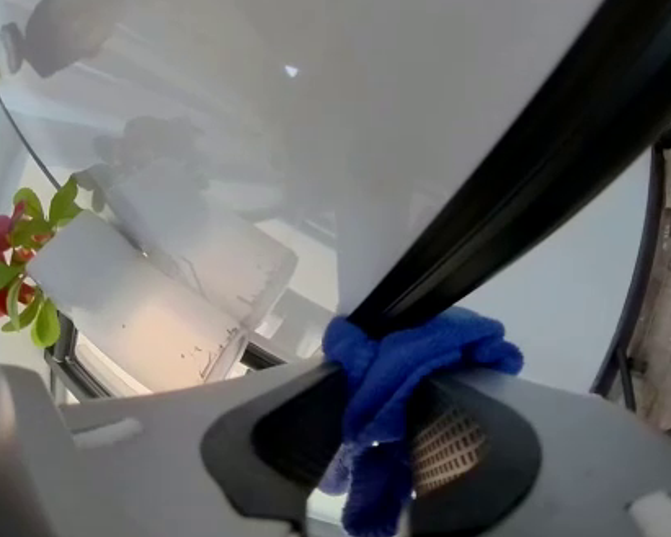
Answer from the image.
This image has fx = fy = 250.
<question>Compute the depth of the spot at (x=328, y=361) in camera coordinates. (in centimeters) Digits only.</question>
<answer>10.1</answer>
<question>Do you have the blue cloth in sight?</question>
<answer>yes</answer>
